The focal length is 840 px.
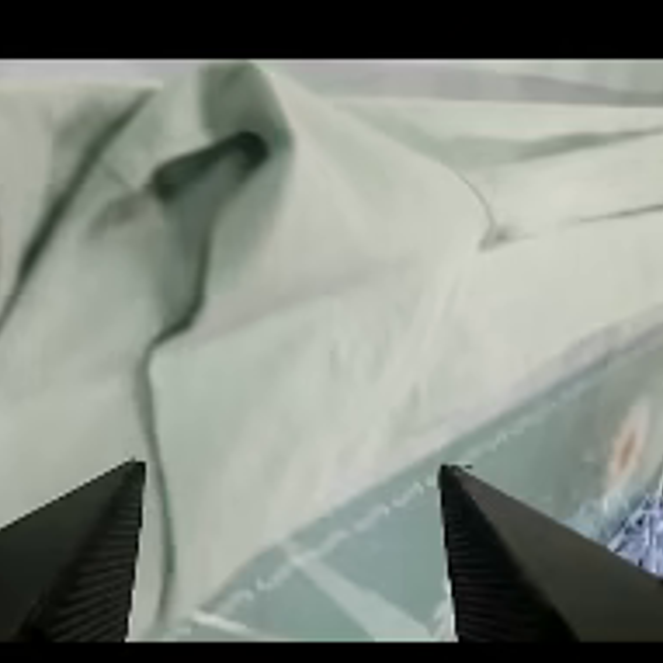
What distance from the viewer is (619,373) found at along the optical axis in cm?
70.7

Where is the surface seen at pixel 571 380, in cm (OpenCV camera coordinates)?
(17.3, 3.5, 61.0)

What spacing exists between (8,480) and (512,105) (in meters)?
0.297

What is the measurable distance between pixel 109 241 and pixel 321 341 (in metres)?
0.122

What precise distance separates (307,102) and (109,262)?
3.78 inches

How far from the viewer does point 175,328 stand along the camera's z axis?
274mm

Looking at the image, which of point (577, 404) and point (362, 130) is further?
point (577, 404)

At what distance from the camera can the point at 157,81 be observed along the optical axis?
24.1cm

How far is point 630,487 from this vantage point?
2.823 ft

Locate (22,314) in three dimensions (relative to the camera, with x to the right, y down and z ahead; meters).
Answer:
(-0.084, -0.005, 0.225)

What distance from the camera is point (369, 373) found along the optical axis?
14.99 inches

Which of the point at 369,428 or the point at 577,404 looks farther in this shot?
the point at 577,404

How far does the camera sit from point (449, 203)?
15.44 inches

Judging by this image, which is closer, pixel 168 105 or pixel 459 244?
pixel 168 105

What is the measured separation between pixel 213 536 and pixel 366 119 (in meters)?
0.172

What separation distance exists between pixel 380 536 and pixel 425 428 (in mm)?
61

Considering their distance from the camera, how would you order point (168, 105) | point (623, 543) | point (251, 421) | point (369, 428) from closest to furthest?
point (168, 105), point (251, 421), point (369, 428), point (623, 543)

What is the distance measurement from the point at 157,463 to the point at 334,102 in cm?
14.4

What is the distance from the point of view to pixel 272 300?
0.310 meters

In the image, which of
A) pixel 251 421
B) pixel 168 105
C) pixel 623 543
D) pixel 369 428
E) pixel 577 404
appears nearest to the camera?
pixel 168 105

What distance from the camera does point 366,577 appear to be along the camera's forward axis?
435 millimetres

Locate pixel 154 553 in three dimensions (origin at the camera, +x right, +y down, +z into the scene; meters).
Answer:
(-0.064, 0.080, 0.297)

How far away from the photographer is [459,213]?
0.403 meters
